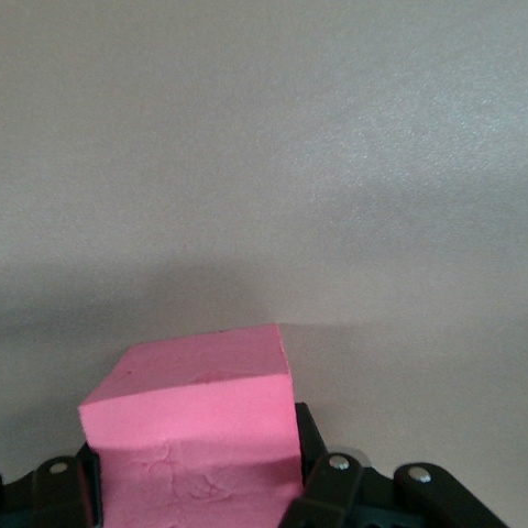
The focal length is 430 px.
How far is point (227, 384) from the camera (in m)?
0.11
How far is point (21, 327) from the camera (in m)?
0.17
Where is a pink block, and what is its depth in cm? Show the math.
Location: (189, 422)
Edge pixels: (97, 452), (294, 422)
Span in pixels = sqrt((294 - 97)**2 + (452 - 422)**2) = 199 px
Physical span ~ 5.7 cm
Depth = focal length * physical span / span in pixels = 430 * 5.7 / 199 = 12.3 cm
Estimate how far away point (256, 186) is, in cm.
16.5
